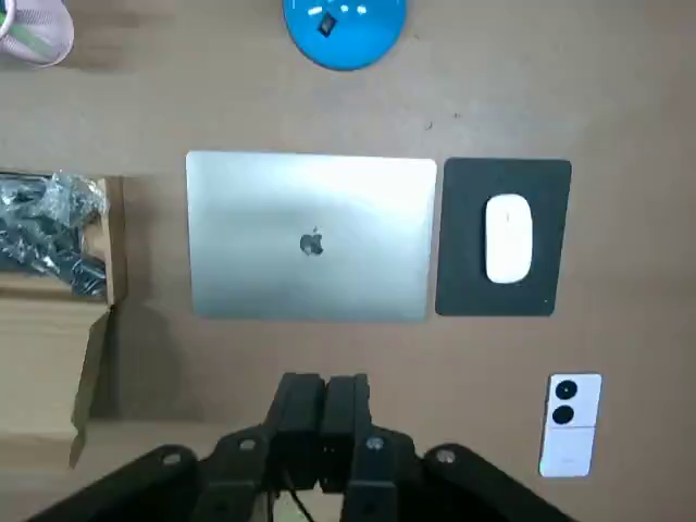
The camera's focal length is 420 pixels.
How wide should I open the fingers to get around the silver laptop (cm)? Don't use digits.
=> Twenty-one centimetres.
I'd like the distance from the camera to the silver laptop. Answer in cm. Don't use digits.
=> Fifty-three centimetres.
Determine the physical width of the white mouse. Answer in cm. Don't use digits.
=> Six centimetres.
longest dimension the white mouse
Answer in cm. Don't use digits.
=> Eleven centimetres.
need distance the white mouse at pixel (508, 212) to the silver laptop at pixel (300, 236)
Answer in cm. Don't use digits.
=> Twenty-six centimetres.
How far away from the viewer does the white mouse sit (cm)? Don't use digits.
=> Fifty-two centimetres.
